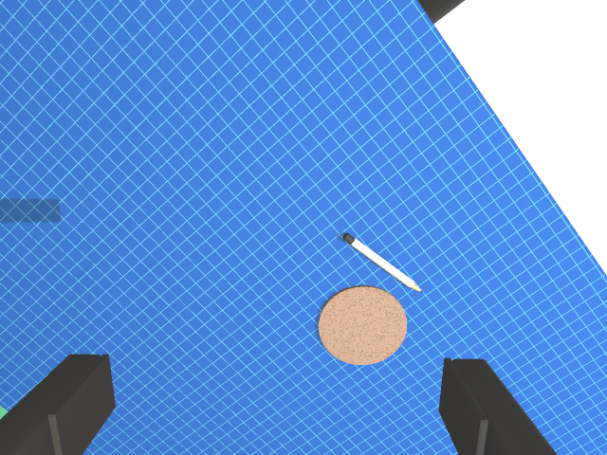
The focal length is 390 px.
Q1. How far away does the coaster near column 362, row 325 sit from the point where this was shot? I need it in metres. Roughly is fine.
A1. 0.42 m or so.

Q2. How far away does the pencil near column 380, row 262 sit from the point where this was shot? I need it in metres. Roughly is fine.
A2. 0.39 m or so.

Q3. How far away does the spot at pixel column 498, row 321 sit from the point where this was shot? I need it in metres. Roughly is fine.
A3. 0.41 m or so.

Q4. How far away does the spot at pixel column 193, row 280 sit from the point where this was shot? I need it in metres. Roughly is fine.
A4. 0.41 m or so.

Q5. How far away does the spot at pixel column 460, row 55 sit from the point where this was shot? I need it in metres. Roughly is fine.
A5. 0.98 m or so.

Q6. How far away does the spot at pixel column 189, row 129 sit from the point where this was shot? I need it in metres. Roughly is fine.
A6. 0.37 m or so.

